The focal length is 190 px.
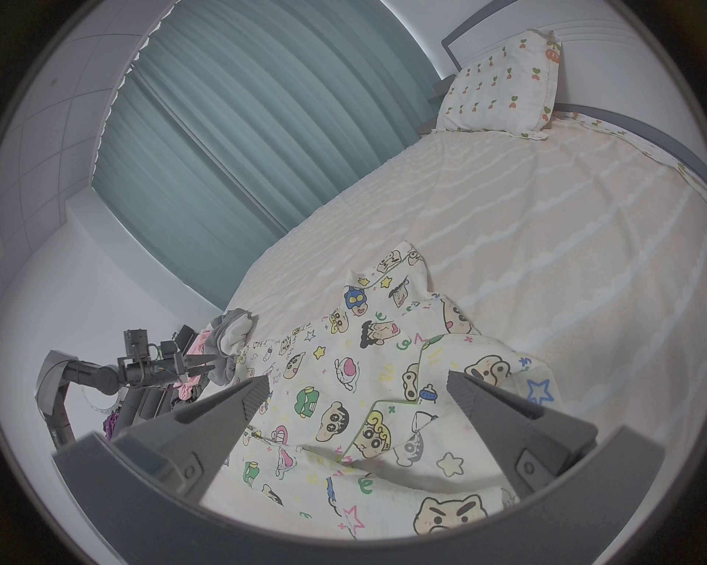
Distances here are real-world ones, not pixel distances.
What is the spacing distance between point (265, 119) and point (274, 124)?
7.6 cm

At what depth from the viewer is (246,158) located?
1.173 meters

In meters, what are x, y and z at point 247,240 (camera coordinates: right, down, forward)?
(-1.009, -0.403, 1.652)

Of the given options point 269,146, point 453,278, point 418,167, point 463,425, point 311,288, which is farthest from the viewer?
point 269,146

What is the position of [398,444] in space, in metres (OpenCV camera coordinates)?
(0.044, 0.158, 0.150)

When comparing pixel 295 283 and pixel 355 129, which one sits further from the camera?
pixel 355 129

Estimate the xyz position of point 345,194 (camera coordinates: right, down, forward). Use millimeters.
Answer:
(-40, -486, 988)

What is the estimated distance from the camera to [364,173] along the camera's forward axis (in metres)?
1.310

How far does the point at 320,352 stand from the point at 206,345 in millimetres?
452

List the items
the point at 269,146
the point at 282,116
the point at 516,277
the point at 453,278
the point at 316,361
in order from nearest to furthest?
1. the point at 516,277
2. the point at 453,278
3. the point at 316,361
4. the point at 282,116
5. the point at 269,146

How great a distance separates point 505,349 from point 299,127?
1.559m

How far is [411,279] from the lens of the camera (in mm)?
259

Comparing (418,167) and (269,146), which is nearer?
(418,167)

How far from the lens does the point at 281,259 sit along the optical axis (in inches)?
35.69

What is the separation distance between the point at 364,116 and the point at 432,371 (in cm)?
150.2

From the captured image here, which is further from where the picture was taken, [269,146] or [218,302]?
[218,302]

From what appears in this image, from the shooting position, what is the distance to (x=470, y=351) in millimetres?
151

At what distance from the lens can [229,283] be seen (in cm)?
202.5

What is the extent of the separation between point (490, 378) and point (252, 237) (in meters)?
1.903

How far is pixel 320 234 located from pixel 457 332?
68.8cm

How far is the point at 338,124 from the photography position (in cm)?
107.4

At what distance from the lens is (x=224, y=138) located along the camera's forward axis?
3.452 ft

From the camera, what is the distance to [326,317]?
13.56 inches
